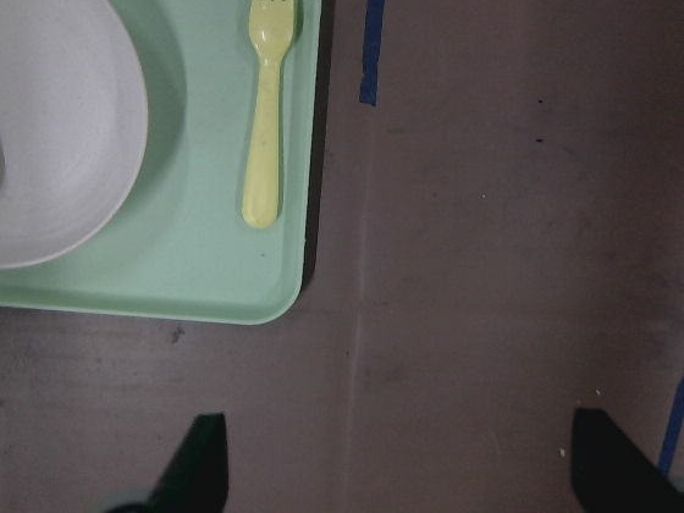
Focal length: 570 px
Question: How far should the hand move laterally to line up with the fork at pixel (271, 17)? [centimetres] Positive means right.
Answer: -6.3

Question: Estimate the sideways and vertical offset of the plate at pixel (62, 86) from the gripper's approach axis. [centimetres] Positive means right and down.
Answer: [-19.7, -12.2]

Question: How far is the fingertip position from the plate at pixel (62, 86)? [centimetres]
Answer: 31.1

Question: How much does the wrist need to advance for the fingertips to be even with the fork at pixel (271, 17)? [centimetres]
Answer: 19.7

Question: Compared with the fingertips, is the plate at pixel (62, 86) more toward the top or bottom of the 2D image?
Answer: top

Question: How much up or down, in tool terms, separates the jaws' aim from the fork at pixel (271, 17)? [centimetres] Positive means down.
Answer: -16.1

